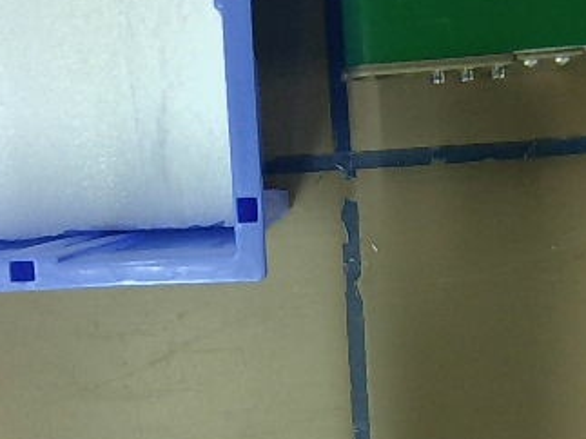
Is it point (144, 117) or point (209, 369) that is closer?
point (144, 117)

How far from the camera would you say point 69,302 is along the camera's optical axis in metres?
0.495

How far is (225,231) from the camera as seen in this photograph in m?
0.444

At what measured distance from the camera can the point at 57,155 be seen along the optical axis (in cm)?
46.0

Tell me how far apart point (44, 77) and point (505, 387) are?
308mm

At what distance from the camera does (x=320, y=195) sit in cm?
48.2

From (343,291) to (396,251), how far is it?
3.8 cm

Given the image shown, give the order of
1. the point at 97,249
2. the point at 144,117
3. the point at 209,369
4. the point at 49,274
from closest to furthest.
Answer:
the point at 49,274 < the point at 97,249 < the point at 144,117 < the point at 209,369

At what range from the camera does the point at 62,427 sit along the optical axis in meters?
0.499

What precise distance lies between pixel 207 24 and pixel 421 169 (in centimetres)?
14.0

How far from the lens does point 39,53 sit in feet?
1.503

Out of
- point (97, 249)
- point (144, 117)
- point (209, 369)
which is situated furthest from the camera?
point (209, 369)

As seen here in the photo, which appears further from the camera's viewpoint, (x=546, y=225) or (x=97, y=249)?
(x=546, y=225)

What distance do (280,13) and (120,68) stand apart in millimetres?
93

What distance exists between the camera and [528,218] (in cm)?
47.5

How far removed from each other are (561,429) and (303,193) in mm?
204

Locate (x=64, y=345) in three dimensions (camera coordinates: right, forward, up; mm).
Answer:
(-135, 497, -74)

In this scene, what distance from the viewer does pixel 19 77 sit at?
0.459 metres

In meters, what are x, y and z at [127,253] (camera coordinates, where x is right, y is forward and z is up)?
(-0.074, 0.380, -0.015)

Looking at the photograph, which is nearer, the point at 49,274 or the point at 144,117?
the point at 49,274

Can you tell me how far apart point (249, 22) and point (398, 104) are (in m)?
0.155

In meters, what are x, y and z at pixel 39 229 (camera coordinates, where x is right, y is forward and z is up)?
(-0.137, 0.461, -0.006)

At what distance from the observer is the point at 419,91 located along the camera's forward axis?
47.6 cm
